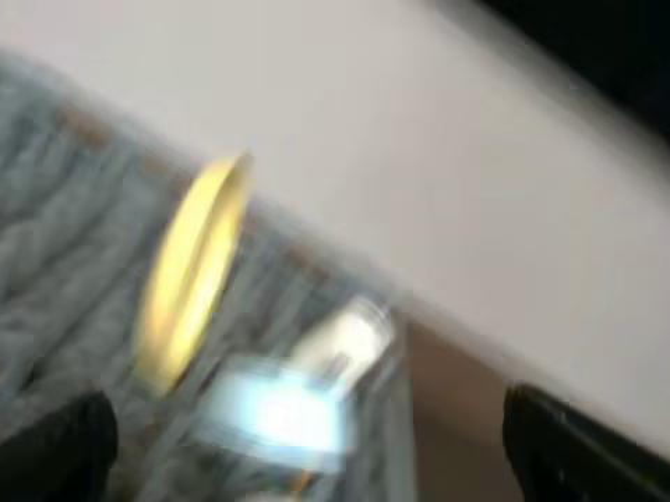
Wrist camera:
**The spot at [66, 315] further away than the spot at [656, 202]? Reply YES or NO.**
NO.

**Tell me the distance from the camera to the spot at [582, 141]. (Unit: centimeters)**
62.4

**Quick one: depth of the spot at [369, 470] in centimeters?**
35.2

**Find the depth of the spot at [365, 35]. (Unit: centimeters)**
56.5

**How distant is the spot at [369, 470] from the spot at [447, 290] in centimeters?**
43.5

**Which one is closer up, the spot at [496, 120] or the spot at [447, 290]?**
spot at [496, 120]

